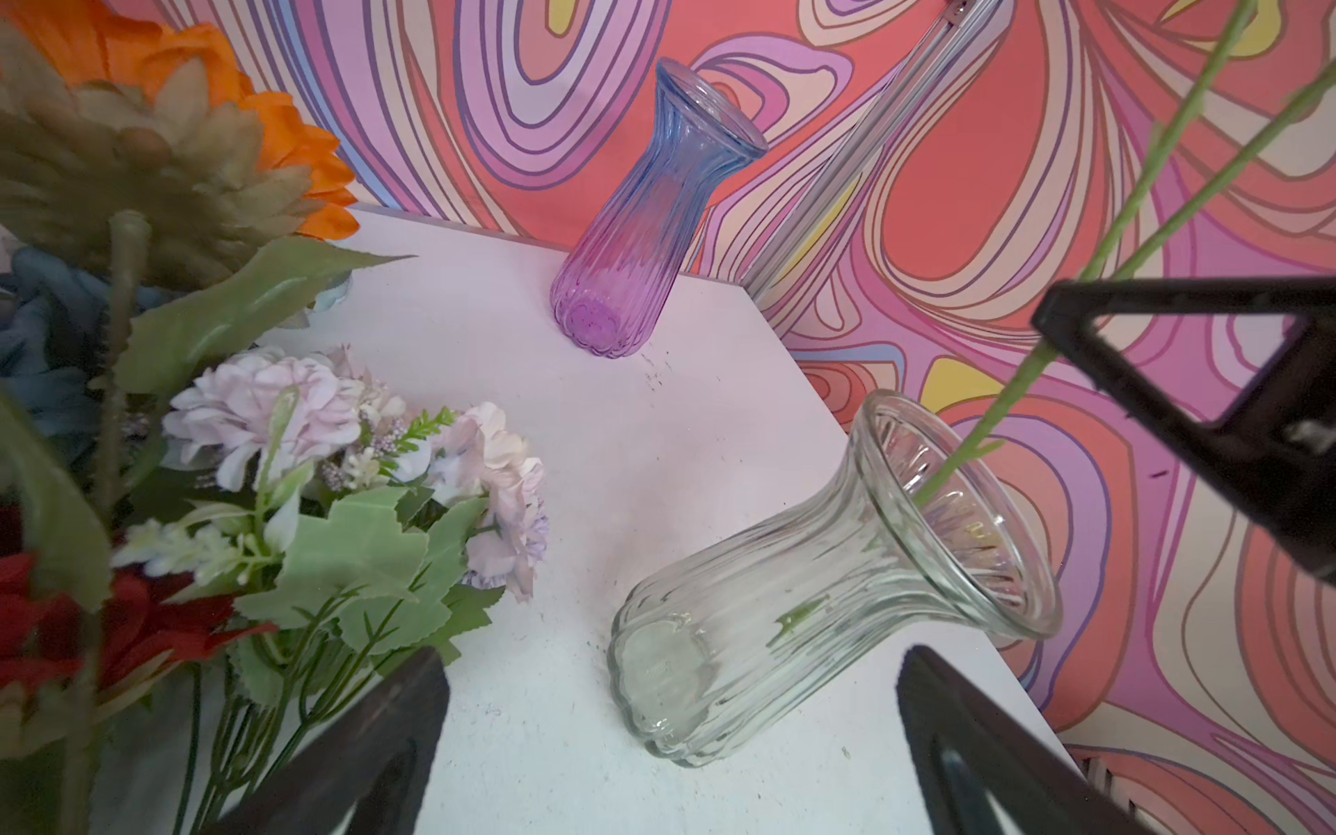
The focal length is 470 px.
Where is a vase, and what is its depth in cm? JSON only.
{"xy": [753, 618], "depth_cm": 21.5}
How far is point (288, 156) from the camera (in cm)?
15.1
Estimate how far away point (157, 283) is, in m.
0.151
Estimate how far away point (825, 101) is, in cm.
61.2
